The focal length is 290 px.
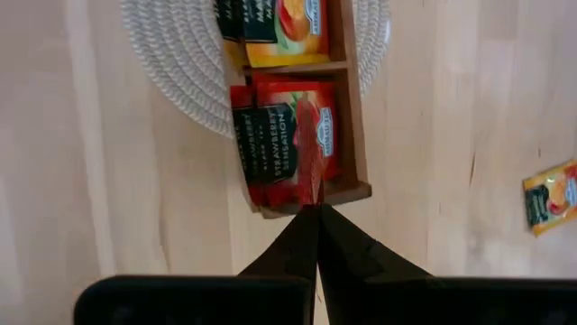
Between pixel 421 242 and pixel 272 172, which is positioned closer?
pixel 272 172

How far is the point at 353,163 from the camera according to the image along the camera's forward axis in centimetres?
19.1

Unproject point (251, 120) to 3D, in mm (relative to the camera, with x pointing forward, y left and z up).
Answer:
(151, 20, 23)

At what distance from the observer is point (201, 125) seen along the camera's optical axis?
0.215 metres

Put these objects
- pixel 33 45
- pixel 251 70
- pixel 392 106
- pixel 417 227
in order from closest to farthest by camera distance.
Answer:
1. pixel 251 70
2. pixel 33 45
3. pixel 392 106
4. pixel 417 227

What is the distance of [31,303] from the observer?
0.657 ft

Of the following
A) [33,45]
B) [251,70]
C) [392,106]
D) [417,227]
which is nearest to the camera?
[251,70]

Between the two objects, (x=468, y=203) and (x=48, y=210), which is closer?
(x=48, y=210)

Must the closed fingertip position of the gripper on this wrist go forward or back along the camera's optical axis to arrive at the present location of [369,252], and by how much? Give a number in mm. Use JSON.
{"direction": "back", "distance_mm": 42}

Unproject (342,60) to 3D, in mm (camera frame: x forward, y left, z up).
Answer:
(182, -32, 66)

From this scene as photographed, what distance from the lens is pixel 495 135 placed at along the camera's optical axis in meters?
0.290

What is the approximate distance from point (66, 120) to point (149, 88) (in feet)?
0.186

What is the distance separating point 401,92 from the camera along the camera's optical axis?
0.840 feet

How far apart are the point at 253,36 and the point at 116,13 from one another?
0.113m

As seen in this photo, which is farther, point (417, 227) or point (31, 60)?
point (417, 227)

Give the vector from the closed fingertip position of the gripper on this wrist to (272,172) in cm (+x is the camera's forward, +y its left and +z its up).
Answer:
(4.8, 2.0, 1.5)

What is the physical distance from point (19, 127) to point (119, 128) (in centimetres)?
5.8

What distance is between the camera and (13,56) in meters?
0.180

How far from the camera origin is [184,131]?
21.3 cm

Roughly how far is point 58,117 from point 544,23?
432mm

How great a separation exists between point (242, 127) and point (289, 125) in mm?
26

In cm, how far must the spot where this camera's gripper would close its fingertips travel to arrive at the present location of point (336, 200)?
7.3

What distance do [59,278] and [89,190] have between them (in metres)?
0.066

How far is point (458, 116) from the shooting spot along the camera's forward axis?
275 mm

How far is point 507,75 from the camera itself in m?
0.284

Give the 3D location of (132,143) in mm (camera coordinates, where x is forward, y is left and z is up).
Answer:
(205, 111, 15)

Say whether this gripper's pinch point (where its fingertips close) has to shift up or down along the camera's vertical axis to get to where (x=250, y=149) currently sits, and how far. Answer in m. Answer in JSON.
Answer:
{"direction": "up", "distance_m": 0.027}
